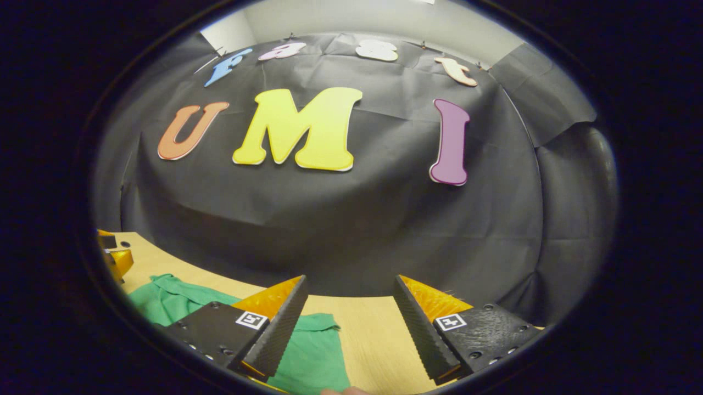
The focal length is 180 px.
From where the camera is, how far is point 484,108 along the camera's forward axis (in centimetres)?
47.1

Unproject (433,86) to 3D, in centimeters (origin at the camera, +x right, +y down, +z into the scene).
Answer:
(31.0, -51.4, 48.5)

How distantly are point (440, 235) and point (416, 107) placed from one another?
447 mm

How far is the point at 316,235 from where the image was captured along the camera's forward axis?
0.407 m

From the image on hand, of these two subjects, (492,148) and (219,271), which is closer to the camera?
(219,271)

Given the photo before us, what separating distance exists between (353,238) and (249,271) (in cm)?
30.7

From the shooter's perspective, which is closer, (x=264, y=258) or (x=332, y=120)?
(x=264, y=258)

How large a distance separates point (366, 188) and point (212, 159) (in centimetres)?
46.6

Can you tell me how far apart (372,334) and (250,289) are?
1.016ft

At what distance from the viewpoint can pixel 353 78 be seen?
46.3cm

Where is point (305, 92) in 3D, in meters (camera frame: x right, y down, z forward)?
(-0.154, -0.400, 0.441)

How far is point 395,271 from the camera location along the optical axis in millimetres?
427

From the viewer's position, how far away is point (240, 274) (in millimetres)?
375

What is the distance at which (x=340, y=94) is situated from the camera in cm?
44.6

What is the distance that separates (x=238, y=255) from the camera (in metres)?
0.375

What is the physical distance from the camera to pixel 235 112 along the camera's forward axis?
16.31 inches

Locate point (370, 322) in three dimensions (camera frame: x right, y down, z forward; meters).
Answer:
(0.034, 0.279, 0.281)

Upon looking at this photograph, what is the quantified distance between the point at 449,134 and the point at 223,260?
2.571 feet

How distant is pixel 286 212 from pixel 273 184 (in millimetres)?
89

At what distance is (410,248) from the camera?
1.420 ft
